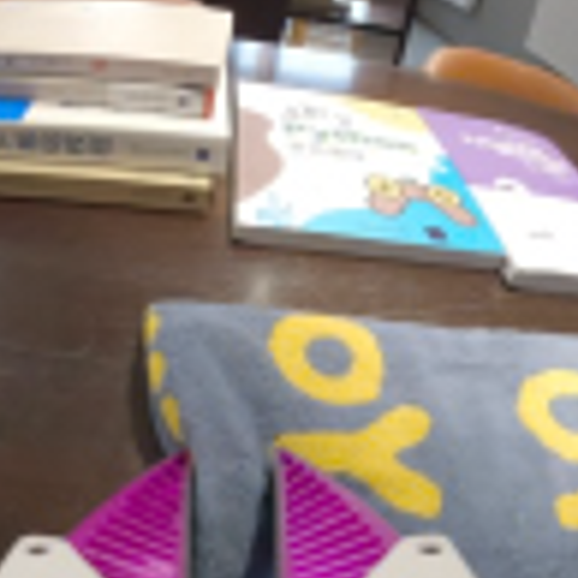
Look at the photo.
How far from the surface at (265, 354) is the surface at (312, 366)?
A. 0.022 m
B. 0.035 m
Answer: A
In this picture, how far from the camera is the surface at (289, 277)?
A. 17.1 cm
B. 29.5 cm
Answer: B
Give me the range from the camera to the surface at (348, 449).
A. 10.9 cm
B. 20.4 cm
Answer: B
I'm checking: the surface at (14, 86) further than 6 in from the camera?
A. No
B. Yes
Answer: B
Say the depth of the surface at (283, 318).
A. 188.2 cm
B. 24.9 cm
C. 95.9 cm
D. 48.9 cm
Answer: B
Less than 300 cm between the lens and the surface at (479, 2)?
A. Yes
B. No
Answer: B
